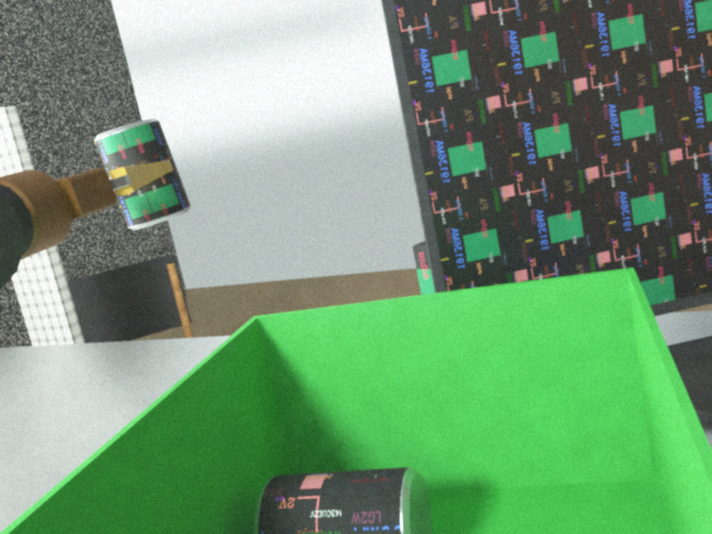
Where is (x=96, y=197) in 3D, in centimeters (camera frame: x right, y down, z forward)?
(-24.3, -6.5, 69.8)

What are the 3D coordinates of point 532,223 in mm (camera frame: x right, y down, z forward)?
(158, -38, 665)

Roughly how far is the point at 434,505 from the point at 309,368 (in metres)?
0.149

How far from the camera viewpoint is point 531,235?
667 mm

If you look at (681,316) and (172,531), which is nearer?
(172,531)

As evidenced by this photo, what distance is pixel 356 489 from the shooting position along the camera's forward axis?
49.9 centimetres

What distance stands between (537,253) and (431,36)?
0.211 metres

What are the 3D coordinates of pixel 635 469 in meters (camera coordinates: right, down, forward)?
(0.213, 0.155, 0.570)

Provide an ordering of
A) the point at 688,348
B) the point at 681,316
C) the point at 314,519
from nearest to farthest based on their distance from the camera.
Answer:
the point at 314,519, the point at 688,348, the point at 681,316

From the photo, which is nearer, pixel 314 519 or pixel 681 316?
pixel 314 519

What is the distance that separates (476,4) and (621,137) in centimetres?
17.3

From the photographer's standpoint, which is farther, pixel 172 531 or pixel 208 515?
pixel 208 515

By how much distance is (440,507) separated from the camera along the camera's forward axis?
59.1 cm

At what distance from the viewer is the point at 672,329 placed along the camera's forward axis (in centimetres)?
86.4

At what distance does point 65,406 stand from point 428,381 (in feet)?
2.138

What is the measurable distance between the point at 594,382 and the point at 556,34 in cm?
29.5

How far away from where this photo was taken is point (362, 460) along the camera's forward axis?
62.5 centimetres

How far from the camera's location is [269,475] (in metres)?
0.596

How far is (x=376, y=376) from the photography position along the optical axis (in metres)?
0.603

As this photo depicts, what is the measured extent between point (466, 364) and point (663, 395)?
0.672 ft

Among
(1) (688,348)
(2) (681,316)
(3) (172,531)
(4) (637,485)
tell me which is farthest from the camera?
(2) (681,316)

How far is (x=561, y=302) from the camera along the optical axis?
1.809ft

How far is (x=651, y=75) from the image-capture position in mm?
650
